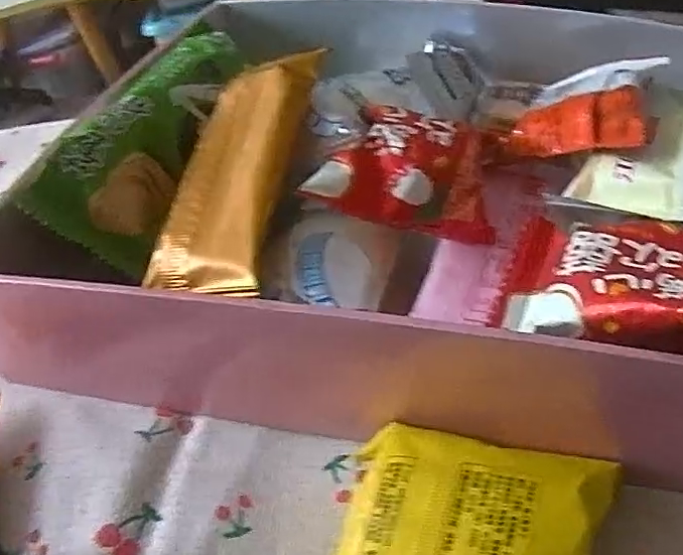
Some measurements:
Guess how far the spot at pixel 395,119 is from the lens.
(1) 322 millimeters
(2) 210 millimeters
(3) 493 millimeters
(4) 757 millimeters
2
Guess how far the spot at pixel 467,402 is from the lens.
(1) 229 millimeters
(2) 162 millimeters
2
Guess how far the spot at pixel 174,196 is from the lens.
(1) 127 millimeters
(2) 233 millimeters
2
